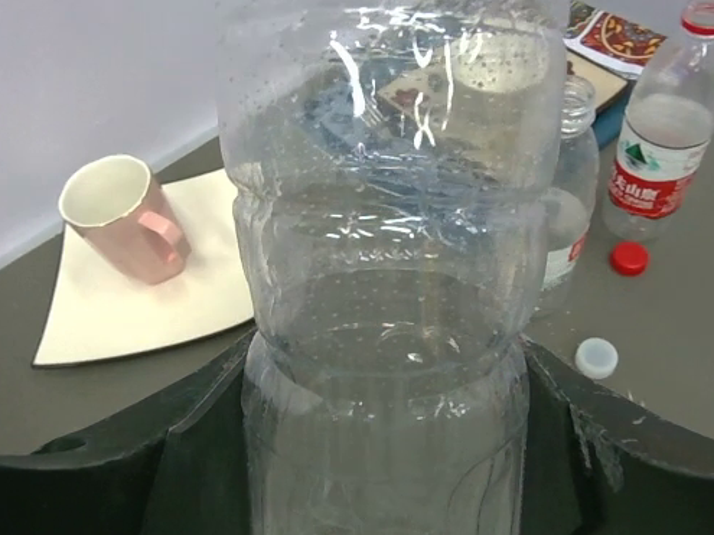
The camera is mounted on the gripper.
Of the two, the red-labelled bottle @ (664, 136) and the spot at (12, 369), which one is farther back? spot at (12, 369)
Of the two, the spot at (175, 532) and the white cap @ (596, 356), which one is farther back? white cap @ (596, 356)
Of the two, the red cap @ (629, 258) and the spot at (694, 101), which one is farther back? red cap @ (629, 258)
Of the two, the spot at (178, 121) and the spot at (569, 121), which one is farther back? spot at (178, 121)
Of the two, the spot at (695, 335) and the spot at (142, 31), which one is farther back? spot at (142, 31)
